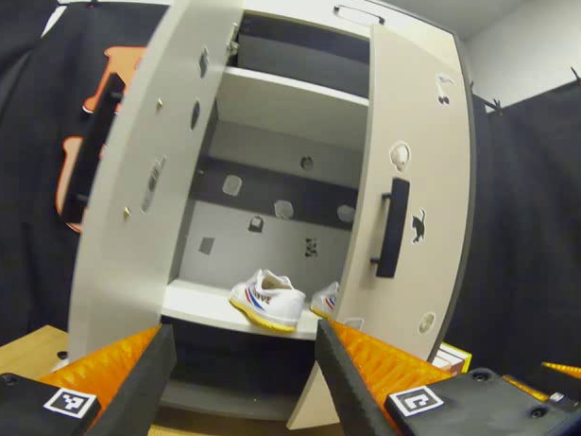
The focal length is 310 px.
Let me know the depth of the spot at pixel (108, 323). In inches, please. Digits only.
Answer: 7.9
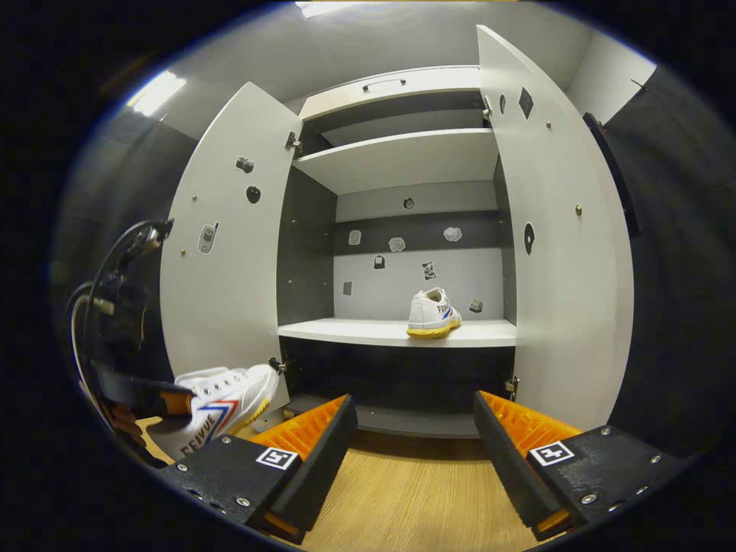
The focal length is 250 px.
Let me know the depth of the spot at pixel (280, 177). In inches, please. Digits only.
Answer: 19.6
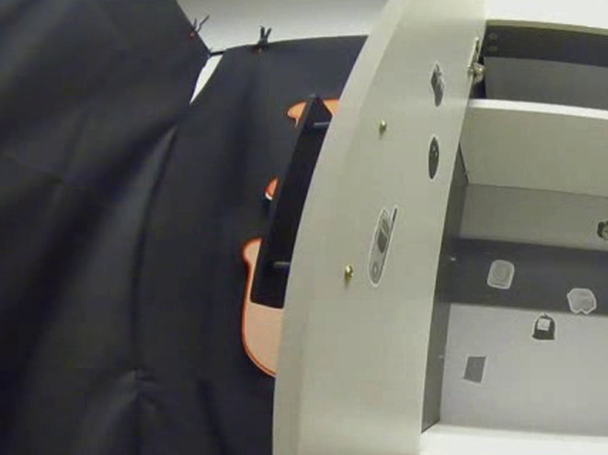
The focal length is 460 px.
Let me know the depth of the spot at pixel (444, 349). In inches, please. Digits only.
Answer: 27.3
